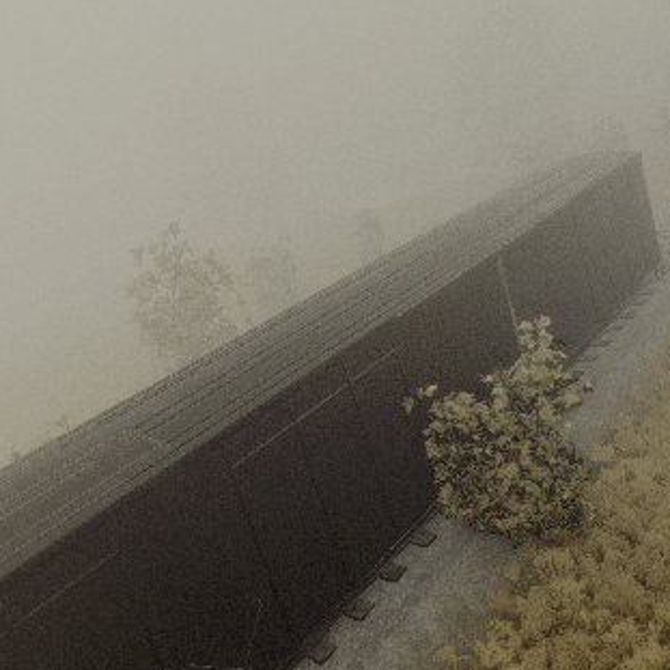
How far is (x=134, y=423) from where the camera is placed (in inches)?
413

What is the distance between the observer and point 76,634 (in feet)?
27.8

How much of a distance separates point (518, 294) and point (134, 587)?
33.6ft

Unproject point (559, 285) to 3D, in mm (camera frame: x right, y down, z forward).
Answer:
(5545, -1298, 16975)

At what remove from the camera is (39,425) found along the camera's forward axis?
101 ft

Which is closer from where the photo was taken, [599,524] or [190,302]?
[599,524]

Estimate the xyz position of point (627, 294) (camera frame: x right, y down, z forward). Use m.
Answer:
(8.55, -1.28, 20.03)

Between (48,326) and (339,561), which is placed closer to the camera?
(339,561)

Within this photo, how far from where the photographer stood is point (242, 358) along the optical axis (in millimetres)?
11935

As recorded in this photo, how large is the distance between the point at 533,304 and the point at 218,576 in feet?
31.7

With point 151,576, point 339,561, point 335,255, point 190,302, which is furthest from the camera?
point 335,255

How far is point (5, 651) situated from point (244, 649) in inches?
134

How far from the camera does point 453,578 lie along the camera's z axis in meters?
13.2

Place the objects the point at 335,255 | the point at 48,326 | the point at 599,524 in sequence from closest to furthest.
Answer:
the point at 599,524 < the point at 335,255 < the point at 48,326

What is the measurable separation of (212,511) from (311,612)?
2.63 metres

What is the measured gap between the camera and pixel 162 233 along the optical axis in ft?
79.8

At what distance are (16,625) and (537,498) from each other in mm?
8589

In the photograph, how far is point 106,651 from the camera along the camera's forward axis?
874cm

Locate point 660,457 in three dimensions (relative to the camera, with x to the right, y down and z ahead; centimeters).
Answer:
(711, 260, 1534)

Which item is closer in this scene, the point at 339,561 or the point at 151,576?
the point at 151,576

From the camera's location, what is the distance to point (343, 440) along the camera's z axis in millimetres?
11623
